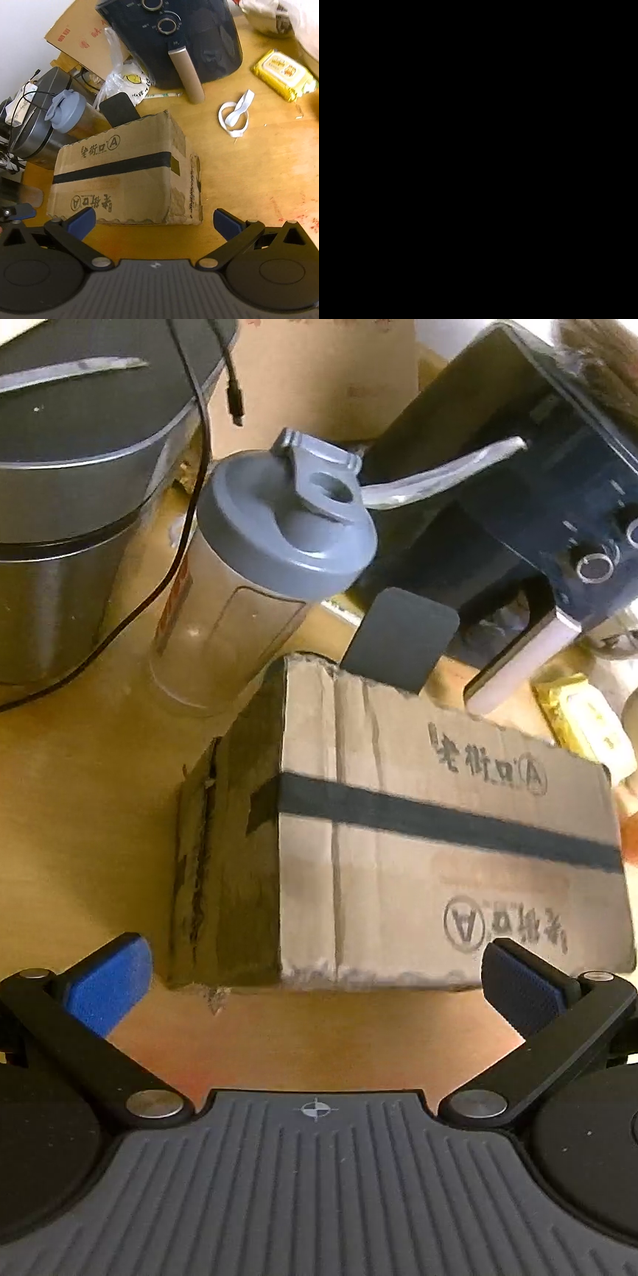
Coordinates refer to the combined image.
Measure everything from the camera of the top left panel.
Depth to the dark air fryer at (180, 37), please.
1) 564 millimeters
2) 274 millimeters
2)
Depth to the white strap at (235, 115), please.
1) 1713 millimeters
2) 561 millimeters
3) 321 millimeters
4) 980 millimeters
3)
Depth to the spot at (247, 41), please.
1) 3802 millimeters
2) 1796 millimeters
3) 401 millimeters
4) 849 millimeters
3)
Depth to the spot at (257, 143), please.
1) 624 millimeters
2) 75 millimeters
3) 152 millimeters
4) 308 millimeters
4)
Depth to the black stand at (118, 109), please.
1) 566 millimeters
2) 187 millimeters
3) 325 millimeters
3)
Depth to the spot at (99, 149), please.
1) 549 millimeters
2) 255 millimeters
2)
